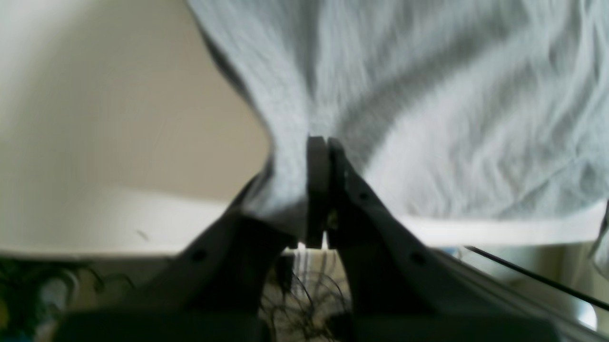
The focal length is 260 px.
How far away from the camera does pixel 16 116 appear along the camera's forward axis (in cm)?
10.6

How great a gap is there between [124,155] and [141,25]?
0.061 meters

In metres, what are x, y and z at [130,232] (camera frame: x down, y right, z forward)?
(0.030, -0.089, 0.128)

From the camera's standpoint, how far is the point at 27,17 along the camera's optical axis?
103 mm

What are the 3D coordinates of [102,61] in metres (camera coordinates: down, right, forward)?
(-0.051, -0.094, 0.115)

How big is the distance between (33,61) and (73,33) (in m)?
0.020

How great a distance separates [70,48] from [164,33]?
0.039 meters

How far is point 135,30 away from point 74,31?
0.079ft

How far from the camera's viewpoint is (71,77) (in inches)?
4.43

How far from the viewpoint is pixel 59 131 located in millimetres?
113

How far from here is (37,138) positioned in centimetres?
11.1

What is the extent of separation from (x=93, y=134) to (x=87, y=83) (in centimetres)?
2.3

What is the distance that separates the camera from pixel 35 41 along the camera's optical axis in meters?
0.105

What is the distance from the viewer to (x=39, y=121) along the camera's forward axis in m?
0.110

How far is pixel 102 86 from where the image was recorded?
0.117m

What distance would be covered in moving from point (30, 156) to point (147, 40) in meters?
0.073

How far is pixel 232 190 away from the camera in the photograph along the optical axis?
0.140m

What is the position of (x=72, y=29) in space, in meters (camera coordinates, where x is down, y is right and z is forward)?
(-0.063, -0.103, 0.110)
